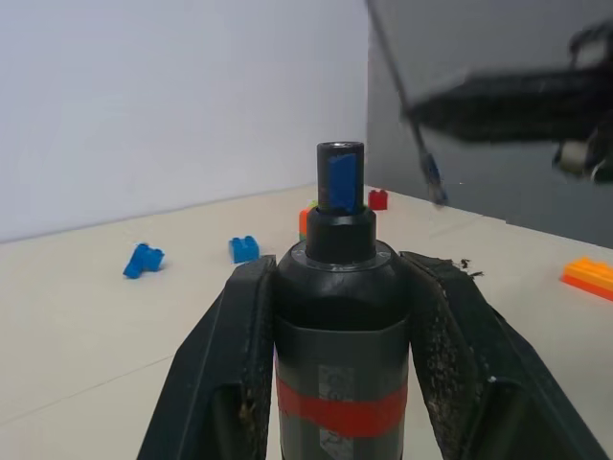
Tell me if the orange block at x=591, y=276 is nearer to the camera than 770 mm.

Yes.

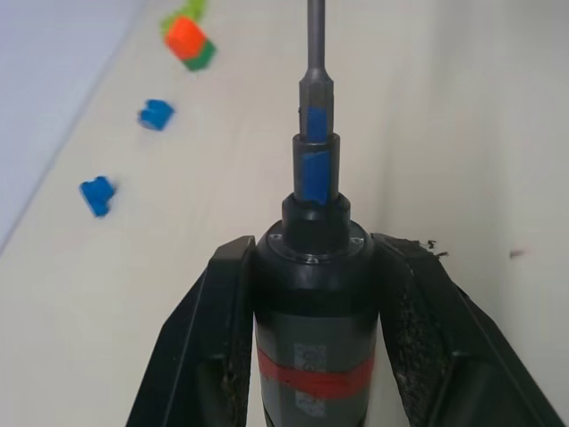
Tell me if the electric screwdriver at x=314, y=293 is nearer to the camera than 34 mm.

No.

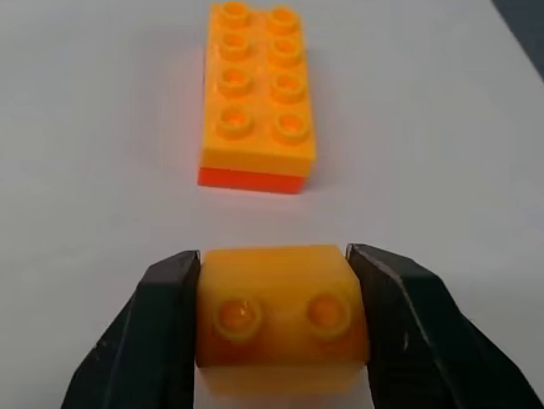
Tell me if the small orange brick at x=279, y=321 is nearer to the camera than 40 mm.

No.

